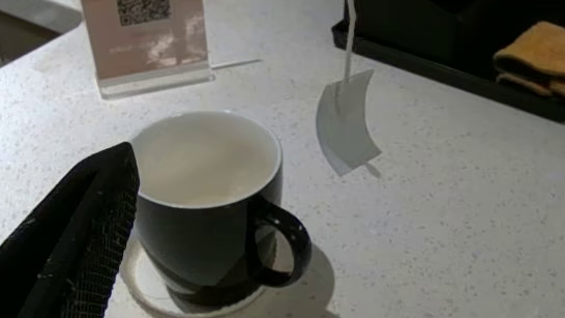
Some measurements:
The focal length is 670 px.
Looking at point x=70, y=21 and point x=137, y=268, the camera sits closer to point x=137, y=268.
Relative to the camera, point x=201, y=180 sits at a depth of 40 centimeters.
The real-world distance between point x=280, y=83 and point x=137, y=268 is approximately 24 centimeters.
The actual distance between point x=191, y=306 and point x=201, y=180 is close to 8 centimeters.
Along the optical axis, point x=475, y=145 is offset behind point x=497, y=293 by 12 centimeters.
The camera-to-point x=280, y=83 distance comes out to 61 centimeters.
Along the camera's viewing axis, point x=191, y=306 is 42 centimeters out.
